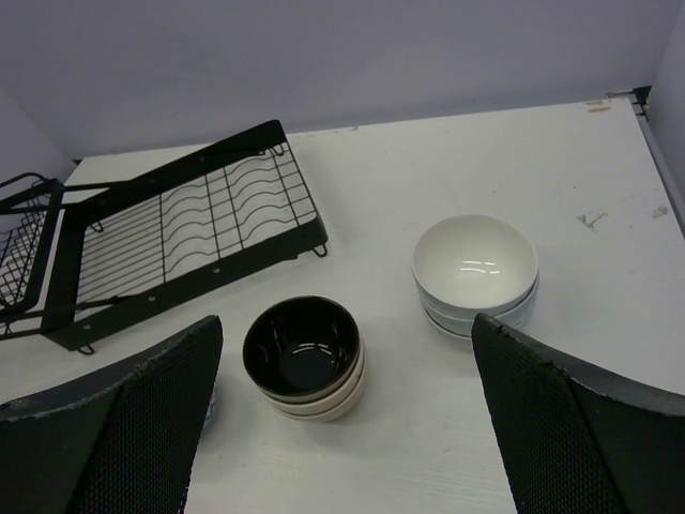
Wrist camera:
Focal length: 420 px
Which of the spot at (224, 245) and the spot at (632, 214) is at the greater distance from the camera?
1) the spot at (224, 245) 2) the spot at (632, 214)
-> 1)
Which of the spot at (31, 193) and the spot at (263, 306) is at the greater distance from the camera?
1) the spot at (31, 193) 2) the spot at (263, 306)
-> 1)
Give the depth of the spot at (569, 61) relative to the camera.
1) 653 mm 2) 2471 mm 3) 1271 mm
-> 1)
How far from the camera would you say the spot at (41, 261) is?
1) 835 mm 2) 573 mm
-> 2)
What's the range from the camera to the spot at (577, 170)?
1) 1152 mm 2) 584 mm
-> 2)
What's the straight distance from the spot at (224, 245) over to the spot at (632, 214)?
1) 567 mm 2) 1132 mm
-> 1)
